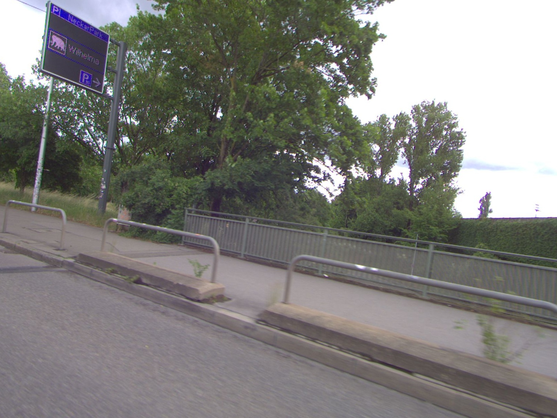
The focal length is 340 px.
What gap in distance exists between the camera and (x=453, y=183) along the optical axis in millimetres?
45191

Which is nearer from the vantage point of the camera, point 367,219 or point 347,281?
point 347,281

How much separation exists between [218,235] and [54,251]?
4511 mm

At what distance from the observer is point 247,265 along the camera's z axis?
356 inches

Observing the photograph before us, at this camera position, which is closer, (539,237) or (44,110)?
(44,110)

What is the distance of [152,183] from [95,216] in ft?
15.5

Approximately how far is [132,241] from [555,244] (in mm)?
27242

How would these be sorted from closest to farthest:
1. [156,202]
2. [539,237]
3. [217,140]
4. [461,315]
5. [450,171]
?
[461,315] < [156,202] < [217,140] < [539,237] < [450,171]

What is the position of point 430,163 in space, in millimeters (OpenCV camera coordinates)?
(20054, -5791, 46461)

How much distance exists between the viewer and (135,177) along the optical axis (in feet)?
39.5

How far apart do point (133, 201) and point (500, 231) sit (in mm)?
32183

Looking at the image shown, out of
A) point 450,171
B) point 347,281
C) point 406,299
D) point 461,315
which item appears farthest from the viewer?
point 450,171

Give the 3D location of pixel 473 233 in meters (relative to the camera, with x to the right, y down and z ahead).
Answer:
(20.75, 2.55, 37.42)

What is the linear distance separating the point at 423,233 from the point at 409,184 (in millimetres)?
11822

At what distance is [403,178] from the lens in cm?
5502

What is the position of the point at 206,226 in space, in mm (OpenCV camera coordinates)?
(-2316, 553, 10909)

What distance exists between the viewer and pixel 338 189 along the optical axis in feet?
45.7

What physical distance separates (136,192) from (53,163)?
10.9 meters

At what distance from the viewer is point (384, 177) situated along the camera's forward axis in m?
55.0

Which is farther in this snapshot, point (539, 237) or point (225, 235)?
point (539, 237)

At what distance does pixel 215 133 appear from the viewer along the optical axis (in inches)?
560

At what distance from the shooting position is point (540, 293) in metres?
6.74

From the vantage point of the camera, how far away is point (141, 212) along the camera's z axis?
11.6 m
